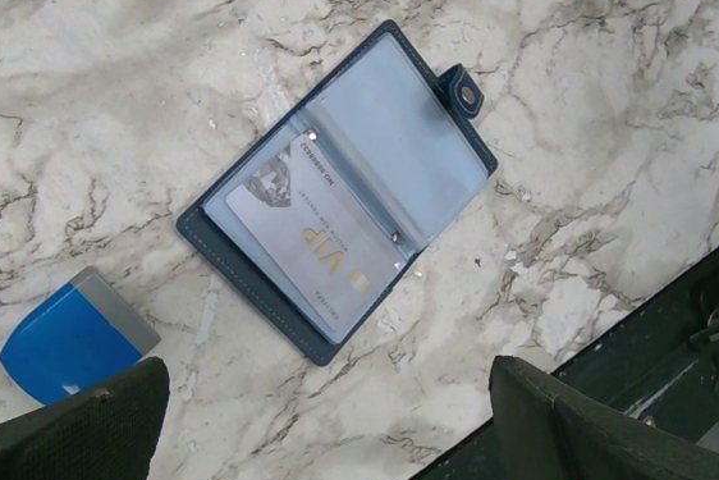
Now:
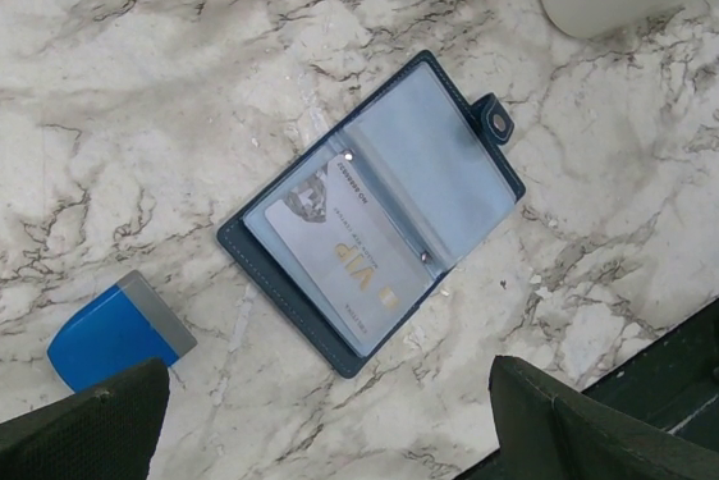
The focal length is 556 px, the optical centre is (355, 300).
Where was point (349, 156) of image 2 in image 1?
[313, 136]
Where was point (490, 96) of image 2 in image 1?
[458, 67]
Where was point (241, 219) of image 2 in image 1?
[201, 207]
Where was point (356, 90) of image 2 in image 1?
[317, 64]
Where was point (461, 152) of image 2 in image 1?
[429, 128]
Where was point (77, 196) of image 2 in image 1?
[22, 189]
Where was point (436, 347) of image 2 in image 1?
[412, 329]
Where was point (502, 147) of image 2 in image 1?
[472, 121]
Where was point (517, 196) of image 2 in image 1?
[489, 171]
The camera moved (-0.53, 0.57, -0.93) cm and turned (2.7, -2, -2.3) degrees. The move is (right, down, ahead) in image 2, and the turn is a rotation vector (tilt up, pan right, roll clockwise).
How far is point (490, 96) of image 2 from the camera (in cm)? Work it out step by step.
Match in image 1: (458, 67)
Lens distortion: small
Without the rotation = (458, 67) rotated by (-2.7, 2, 2.3) degrees = (485, 100)
Parallax in x = 485 - 490 = -5 px, too small to triangulate
Depth ≈ 30.1 cm
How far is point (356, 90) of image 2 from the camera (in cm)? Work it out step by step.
Match in image 1: (317, 64)
Lens distortion: small
Without the rotation = (317, 64) rotated by (-2.7, 2, 2.3) degrees = (346, 94)
Parallax in x = 346 - 356 = -10 px
Pixels from centre = 346 - 355 = -9 px
Depth = (focal length × move right - pixels from centre × move ahead) / parallax = (556 × (-0.53) - (-9) × (-0.93)) / (-10) = (-294.68 - 8.37) / (-10) = -303.05 / (-10) = 30.3 cm
